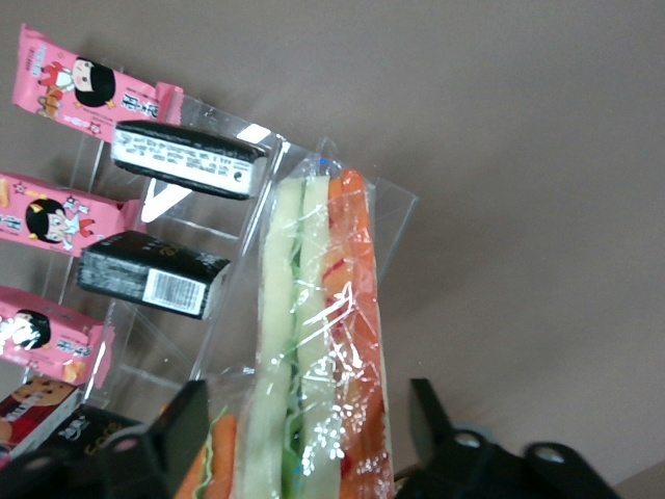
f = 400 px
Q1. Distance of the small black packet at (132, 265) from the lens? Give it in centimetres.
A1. ~22.3 cm

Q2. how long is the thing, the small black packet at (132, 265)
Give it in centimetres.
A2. ~7.7 cm

